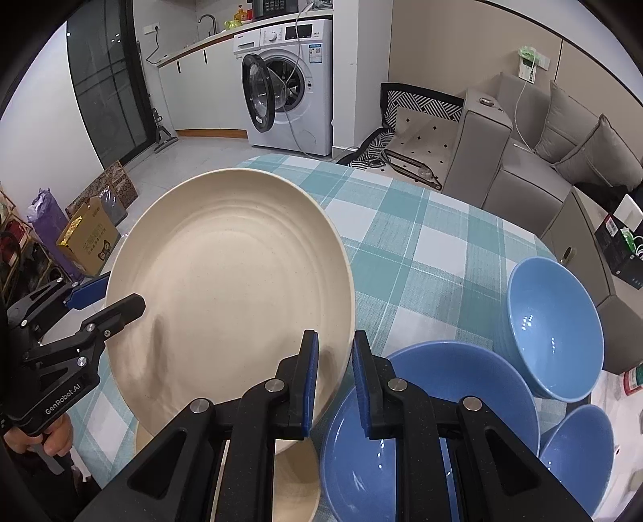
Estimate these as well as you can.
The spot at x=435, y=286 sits 29.5 cm from the camera.
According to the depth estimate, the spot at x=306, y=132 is 121.4 cm from the camera.
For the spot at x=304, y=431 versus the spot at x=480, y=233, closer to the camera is the spot at x=304, y=431.
